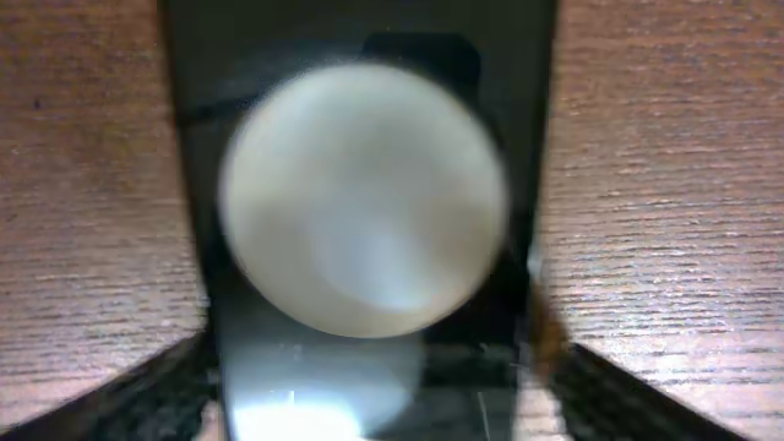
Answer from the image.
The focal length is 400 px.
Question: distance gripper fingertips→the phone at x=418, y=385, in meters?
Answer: 0.011 m

